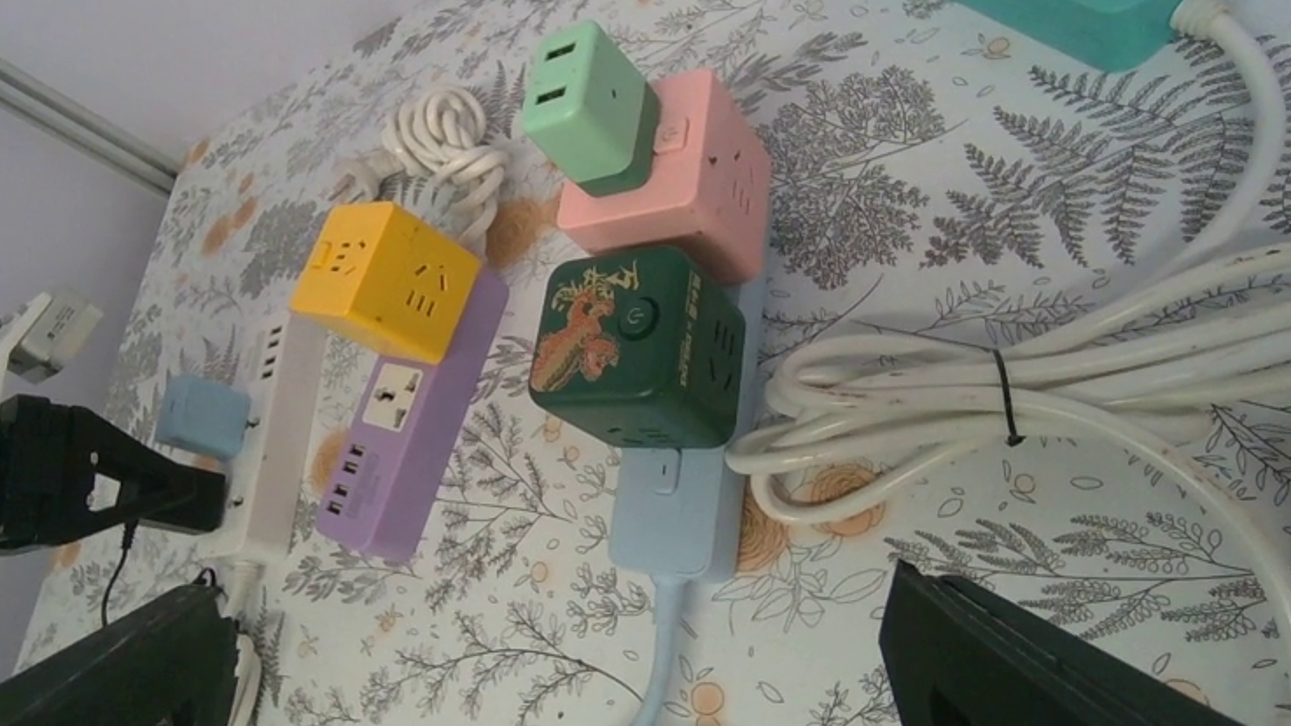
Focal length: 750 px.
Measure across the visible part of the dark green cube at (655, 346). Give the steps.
Physical size ≈ 7.3 cm
Edge pixels: (538, 338), (741, 353)
Size in pixels = √((741 - 538)² + (353 - 338)²) = 204 px
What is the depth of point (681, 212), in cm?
25.6
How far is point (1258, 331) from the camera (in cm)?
19.9
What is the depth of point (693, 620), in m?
0.286
